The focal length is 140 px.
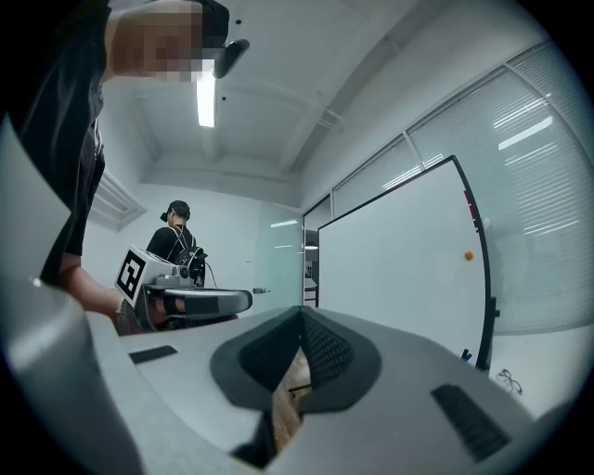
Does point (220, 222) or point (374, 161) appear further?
point (220, 222)

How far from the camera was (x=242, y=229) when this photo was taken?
7.541ft

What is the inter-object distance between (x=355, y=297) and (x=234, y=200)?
2.406 m

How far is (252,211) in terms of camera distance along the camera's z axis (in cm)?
243.2

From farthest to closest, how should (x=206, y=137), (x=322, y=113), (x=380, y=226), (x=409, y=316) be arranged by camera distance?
(x=206, y=137), (x=322, y=113), (x=380, y=226), (x=409, y=316)

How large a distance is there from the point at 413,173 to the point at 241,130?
8.466 feet

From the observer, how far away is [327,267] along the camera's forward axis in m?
1.203

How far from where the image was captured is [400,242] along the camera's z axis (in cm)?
61.3

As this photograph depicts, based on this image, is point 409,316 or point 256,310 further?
point 256,310

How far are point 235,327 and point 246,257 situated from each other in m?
2.318

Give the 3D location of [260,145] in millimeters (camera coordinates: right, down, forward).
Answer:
(-730, -1774, 2373)

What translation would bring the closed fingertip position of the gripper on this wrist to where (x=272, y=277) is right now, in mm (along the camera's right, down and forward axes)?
(-405, 597, 2061)

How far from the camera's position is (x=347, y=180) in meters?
1.586

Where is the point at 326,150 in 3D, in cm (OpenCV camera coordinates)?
(45.4, -140.4, 204.5)

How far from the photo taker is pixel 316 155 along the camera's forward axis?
233.5 centimetres

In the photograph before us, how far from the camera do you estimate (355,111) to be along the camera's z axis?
1.406 meters

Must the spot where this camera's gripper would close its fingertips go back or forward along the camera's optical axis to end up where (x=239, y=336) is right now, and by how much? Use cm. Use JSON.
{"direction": "back", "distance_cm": 5.2}

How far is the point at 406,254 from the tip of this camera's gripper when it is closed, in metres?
0.707

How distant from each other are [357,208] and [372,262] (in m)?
0.387

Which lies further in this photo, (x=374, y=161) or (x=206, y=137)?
(x=206, y=137)

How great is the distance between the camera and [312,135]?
2.114 metres

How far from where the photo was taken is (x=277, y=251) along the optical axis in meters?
2.299

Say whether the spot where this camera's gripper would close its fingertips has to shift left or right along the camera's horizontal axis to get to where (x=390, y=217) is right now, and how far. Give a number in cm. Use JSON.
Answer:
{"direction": "right", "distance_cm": 50.9}

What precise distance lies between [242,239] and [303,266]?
3.687 ft

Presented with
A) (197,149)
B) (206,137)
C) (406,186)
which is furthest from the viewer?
(197,149)

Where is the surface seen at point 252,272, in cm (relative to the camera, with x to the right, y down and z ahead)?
(-73.8, 57.4, 218.9)

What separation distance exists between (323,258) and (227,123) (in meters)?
2.575
